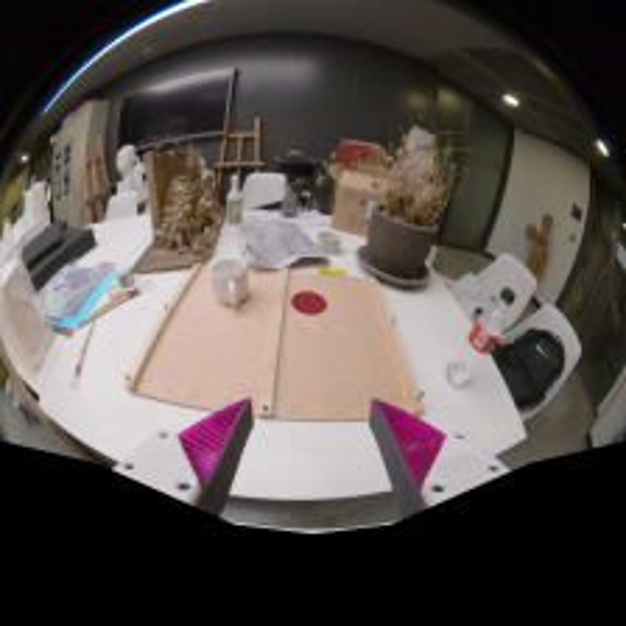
brown board pixel	(275, 347)
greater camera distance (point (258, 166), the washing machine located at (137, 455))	not visible
the dark pot camera distance (inches)	26
